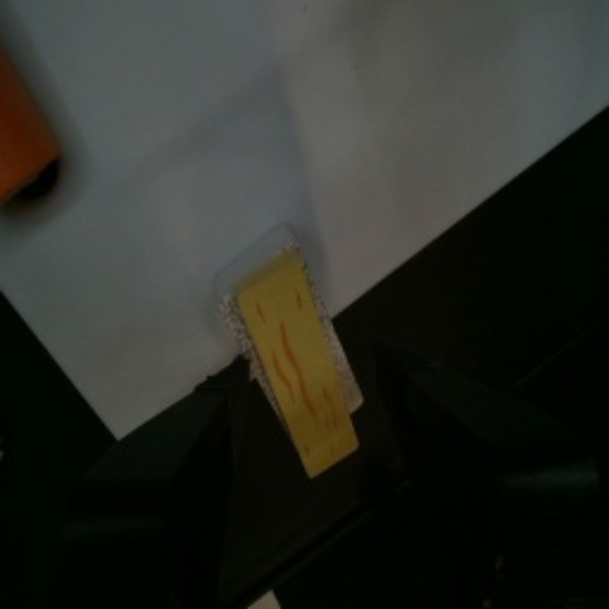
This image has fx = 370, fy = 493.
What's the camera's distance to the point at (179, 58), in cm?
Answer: 15.6cm
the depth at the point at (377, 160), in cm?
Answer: 18.5cm
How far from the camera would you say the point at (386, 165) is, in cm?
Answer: 18.7cm
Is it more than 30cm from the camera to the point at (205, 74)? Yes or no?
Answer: No
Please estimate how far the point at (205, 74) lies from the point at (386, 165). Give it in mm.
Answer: 90mm
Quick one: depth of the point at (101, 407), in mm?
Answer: 194mm
